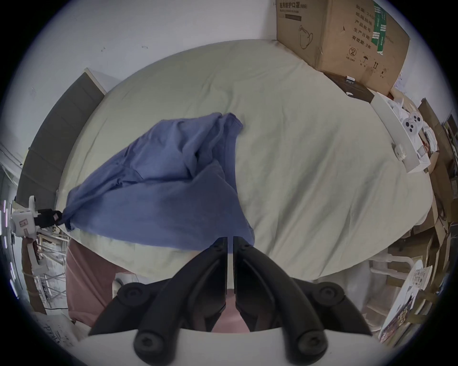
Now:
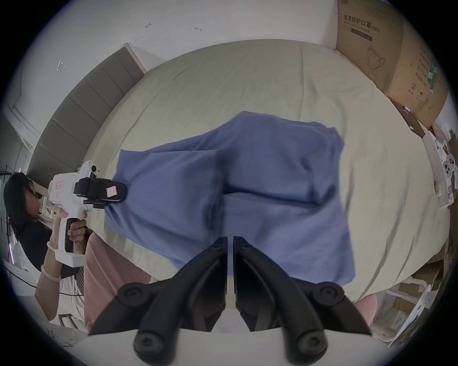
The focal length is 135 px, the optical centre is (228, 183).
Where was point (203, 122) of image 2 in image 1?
[127, 137]
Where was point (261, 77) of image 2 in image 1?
[174, 87]
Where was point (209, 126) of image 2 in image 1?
[129, 140]
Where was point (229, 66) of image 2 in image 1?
[158, 81]
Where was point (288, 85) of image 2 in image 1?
[191, 89]
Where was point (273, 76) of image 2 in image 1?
[184, 83]
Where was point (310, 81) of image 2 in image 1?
[216, 77]
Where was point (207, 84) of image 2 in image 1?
[137, 103]
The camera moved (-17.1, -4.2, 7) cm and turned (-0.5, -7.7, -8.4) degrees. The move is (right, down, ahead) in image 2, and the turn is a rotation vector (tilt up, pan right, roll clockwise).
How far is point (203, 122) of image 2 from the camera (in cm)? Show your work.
Match in image 1: (127, 137)
Lens distortion: too large to triangulate
Depth by eye ~ 26.5 cm
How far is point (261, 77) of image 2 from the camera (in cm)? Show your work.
Match in image 1: (174, 87)
Lens distortion: too large to triangulate
Depth by eye ~ 29.4 cm
